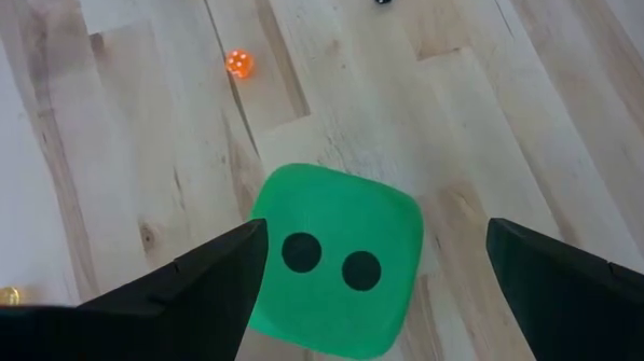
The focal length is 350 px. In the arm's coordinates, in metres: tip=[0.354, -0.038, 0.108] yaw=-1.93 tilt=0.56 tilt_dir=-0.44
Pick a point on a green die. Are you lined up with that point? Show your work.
Green die: at (343, 220)
Spot straight below the gripper: (367, 234)
Gap right in the image ≈ -0.011 m
Gap up in the image ≈ 0.007 m
Image right, in the arm's axes = (cos(yaw), sin(yaw)) = (cos(-1.93), sin(-1.93)) = (-0.352, -0.936)
Image up, in the arm's axes = (-sin(yaw), cos(yaw)) = (0.936, -0.352)
Move = gap right × image right + gap up × image up = -0.011 × (-0.352, -0.936) + 0.007 × (0.936, -0.352) = (0.010, 0.008) m
Goal = tip + move = (0.354, -0.038) + (0.010, 0.008) = (0.364, -0.030) m
Distance to move = √(0.010² + 0.008²) = 0.013 m
Lined up (within 0.02 m)? 0.013 < 0.02, so yes
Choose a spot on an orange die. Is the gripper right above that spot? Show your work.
Orange die: at (238, 59)
Spot straight below the gripper: (367, 234)
Gap right in the image ≈ -0.080 m
Gap up in the image ≈ 0.120 m
Image right, in the arm's axes = (cos(yaw), sin(yaw)) = (cos(-1.93), sin(-1.93)) = (-0.352, -0.936)
Image up, in the arm's axes = (-sin(yaw), cos(yaw)) = (0.936, -0.352)
Move = gap right × image right + gap up × image up = -0.080 × (-0.352, -0.936) + 0.120 × (0.936, -0.352) = (0.140, 0.033) m
Goal = tip + move = (0.354, -0.038) + (0.140, 0.033) = (0.494, -0.005) m
Distance to move = √(0.140² + 0.033²) = 0.144 m
Lined up (within 0.02 m)? 0.144 ≥ 0.02, so no
